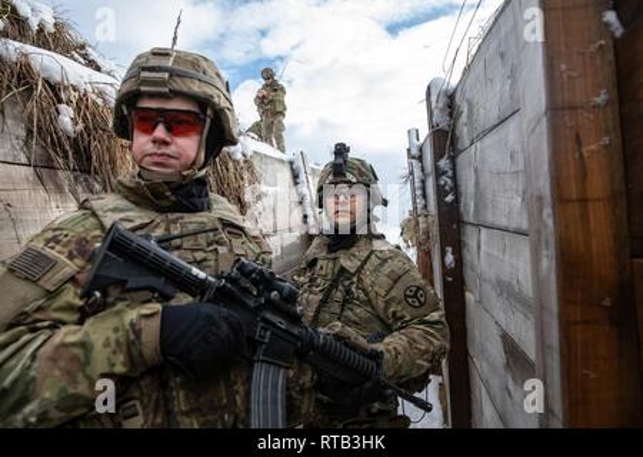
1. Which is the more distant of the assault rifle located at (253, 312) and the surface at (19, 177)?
The surface at (19, 177).
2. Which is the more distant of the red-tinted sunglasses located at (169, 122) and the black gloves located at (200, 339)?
The red-tinted sunglasses.
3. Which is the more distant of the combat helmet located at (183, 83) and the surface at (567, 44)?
The combat helmet located at (183, 83).
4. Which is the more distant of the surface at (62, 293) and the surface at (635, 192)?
The surface at (62, 293).
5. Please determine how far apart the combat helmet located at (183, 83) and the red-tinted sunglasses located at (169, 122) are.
3.4 inches.
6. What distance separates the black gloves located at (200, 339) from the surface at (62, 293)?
9.9 inches.
